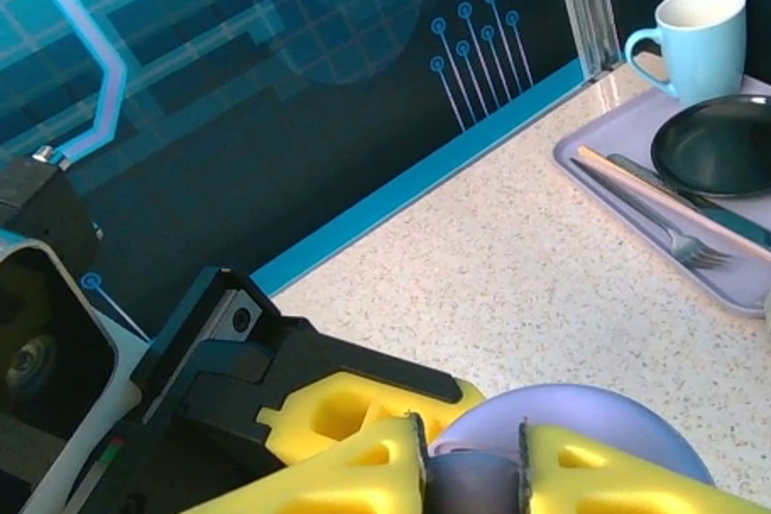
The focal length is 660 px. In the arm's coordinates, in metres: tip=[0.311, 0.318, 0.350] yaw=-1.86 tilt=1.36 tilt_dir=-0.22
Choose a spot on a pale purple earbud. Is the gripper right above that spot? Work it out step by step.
Pale purple earbud: pixel (474, 499)
Where the gripper would land: (477, 460)
Offset right in the image ≈ -0.001 m
Offset up in the image ≈ -0.004 m
Image right, in the arm's axes = (cos(yaw), sin(yaw)) = (cos(-1.86), sin(-1.86)) = (-0.285, -0.958)
Image up, in the arm's axes = (-sin(yaw), cos(yaw)) = (0.958, -0.285)
Move = offset right · image right + offset up · image up = -0.001 · (-0.285, -0.958) + (-0.004) · (0.958, -0.285) = (-0.004, 0.002) m
Target = tip + move = (0.311, 0.318) + (-0.004, 0.002) = (0.307, 0.320) m
Distance to move = √((-0.004)² + 0.002²) = 0.004 m
Lined up (within 0.02 m)? 0.004 < 0.02, so yes
